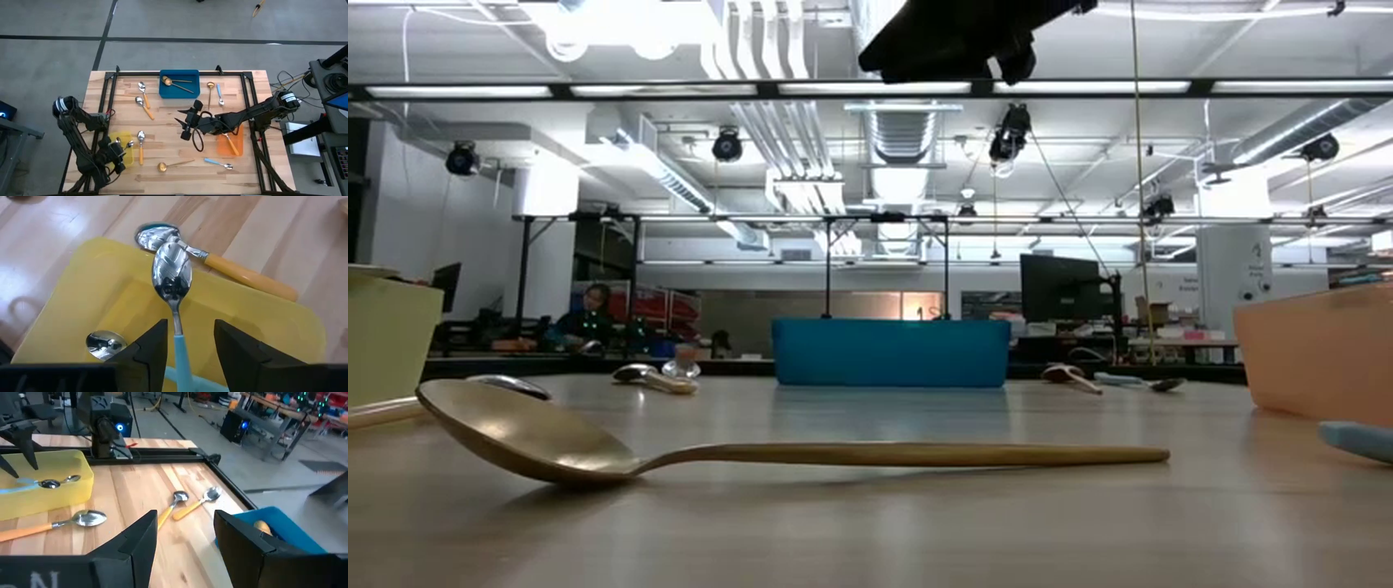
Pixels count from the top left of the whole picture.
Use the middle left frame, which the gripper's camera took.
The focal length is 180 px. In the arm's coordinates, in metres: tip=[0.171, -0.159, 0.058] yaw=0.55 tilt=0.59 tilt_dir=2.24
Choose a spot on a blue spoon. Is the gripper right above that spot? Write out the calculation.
Blue spoon: at (173, 282)
Going straight down, the gripper lands at: (191, 331)
Error right in the picture: about -0.011 m
Error up in the picture: about 0.029 m
Picture right, in the arm's axes = (cos(yaw), sin(yaw)) = (cos(0.55), sin(0.55)) = (0.853, 0.523)
Picture up, in the arm's axes = (-sin(yaw), cos(yaw)) = (-0.523, 0.853)
Move = error right * picture right + error up * picture up = -0.011 * (0.853, 0.523) + 0.029 * (-0.523, 0.853) = (-0.025, 0.019) m
Target = tip + move = (0.171, -0.159) + (-0.025, 0.019) = (0.146, -0.140) m
Length of the move = sqrt((-0.025)^2 + 0.019^2) = 0.031 m
Lined up (within 0.02 m)? 0.031 >= 0.02, so no
